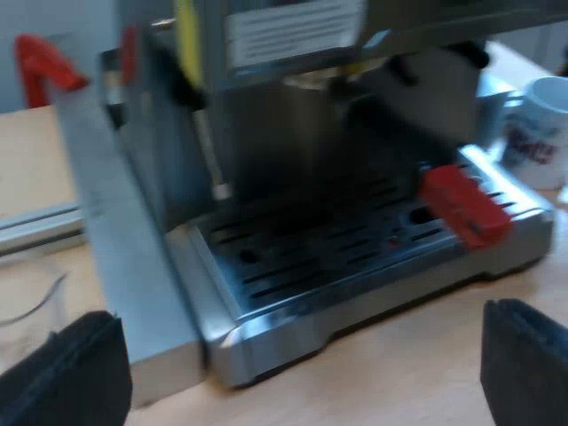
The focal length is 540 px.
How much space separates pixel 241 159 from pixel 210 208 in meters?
0.051

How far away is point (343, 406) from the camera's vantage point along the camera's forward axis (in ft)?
1.266

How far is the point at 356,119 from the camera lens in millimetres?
308

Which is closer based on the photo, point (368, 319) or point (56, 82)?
point (368, 319)

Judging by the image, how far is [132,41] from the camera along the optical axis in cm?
38.4

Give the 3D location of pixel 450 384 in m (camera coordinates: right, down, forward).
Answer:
(0.118, 0.118, 0.402)

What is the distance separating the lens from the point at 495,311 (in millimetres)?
111

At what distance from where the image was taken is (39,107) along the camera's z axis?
0.671 meters

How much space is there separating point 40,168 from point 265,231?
294 mm

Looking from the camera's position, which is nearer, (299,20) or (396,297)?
(299,20)

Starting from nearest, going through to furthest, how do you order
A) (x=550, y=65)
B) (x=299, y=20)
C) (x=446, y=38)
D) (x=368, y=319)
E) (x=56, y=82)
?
1. (x=299, y=20)
2. (x=446, y=38)
3. (x=368, y=319)
4. (x=56, y=82)
5. (x=550, y=65)

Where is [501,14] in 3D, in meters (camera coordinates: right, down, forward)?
(0.124, -0.124, 0.318)

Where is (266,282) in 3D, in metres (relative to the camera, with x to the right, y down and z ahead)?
(-0.018, 0.042, 0.398)

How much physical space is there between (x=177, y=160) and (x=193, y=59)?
0.159m

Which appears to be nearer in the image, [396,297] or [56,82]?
[396,297]

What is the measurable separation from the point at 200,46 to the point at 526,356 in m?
0.195

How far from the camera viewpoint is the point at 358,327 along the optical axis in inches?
17.23

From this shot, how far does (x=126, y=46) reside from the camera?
416 millimetres

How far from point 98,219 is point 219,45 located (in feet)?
0.855

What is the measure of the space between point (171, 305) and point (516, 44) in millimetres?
1477

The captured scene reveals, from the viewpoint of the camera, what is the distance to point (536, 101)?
21.17 inches

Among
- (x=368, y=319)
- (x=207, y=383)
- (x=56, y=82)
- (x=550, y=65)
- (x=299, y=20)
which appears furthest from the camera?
(x=550, y=65)

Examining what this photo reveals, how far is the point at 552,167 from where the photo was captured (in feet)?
1.852
